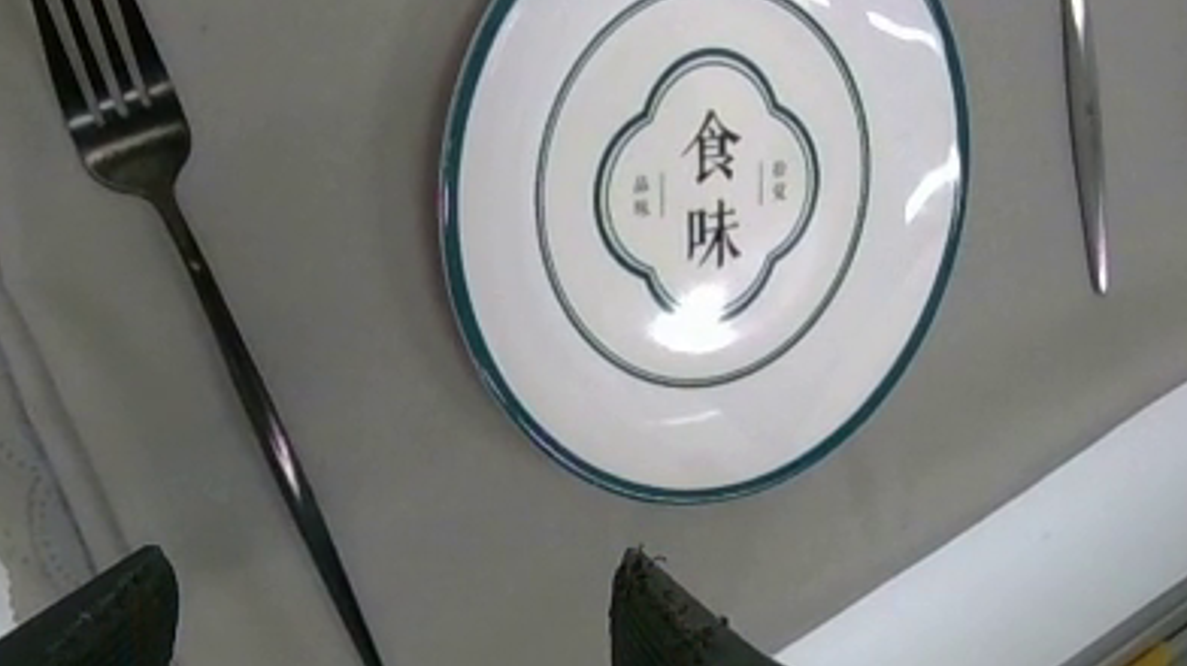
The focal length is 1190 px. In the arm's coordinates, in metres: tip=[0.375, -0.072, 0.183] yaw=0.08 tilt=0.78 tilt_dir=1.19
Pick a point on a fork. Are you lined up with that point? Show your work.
Fork: at (125, 122)
Spot straight below the gripper: (153, 384)
Gap right in the image ≈ -0.004 m
Gap up in the image ≈ 0.062 m
Image right, in the arm's axes = (cos(yaw), sin(yaw)) = (cos(0.08), sin(0.08)) = (0.997, 0.080)
Image up, in the arm's axes = (-sin(yaw), cos(yaw)) = (-0.080, 0.997)
Move = gap right × image right + gap up × image up = -0.004 × (0.997, 0.080) + 0.062 × (-0.080, 0.997) = (-0.009, 0.061) m
Goal = tip + move = (0.375, -0.072) + (-0.009, 0.061) = (0.366, -0.011) m
Distance to move = √((-0.009)² + 0.061²) = 0.062 m
Lined up (within 0.02 m)? 0.062 ≥ 0.02, so no
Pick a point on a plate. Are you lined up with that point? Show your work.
Plate: at (707, 164)
Spot straight below the gripper: (153, 384)
Gap right in the image ≈ 0.162 m
Gap up in the image ≈ 0.054 m
Image right, in the arm's axes = (cos(yaw), sin(yaw)) = (cos(0.08), sin(0.08)) = (0.997, 0.080)
Image up, in the arm's axes = (-sin(yaw), cos(yaw)) = (-0.080, 0.997)
Move = gap right × image right + gap up × image up = 0.162 × (0.997, 0.080) + 0.054 × (-0.080, 0.997) = (0.157, 0.067) m
Goal = tip + move = (0.375, -0.072) + (0.157, 0.067) = (0.532, -0.005) m
Distance to move = √(0.157² + 0.067²) = 0.171 m
Lined up (within 0.02 m)? 0.171 ≥ 0.02, so no
